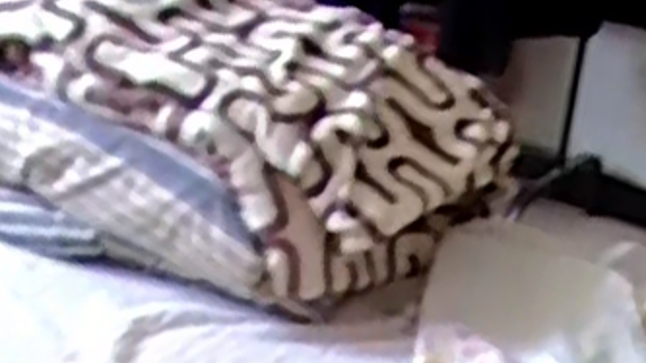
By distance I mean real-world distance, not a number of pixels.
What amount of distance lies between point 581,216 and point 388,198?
1189mm

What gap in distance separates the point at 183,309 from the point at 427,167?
0.32 meters

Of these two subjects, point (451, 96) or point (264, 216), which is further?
point (451, 96)

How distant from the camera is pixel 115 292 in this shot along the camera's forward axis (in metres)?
1.35

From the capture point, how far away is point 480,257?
1462mm

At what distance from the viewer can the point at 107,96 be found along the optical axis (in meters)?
1.38

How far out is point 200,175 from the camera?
1330mm

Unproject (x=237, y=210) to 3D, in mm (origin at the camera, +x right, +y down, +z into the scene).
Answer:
(-91, 31, 1303)

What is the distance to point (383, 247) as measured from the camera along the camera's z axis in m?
1.33

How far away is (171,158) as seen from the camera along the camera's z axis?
135.2 centimetres

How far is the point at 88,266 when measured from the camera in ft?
4.55

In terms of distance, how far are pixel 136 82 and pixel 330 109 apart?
217 millimetres

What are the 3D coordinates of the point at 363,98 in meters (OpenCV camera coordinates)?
(0.047, -0.096, 1.388)

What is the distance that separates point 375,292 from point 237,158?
222mm

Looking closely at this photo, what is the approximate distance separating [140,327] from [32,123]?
0.987 ft

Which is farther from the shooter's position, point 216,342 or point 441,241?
point 441,241

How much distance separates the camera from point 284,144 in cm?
128.1

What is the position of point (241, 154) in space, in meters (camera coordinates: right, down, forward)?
(-0.087, -0.029, 1.298)

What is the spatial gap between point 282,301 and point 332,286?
66mm

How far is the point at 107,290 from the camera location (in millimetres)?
1361

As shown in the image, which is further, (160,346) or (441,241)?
(441,241)
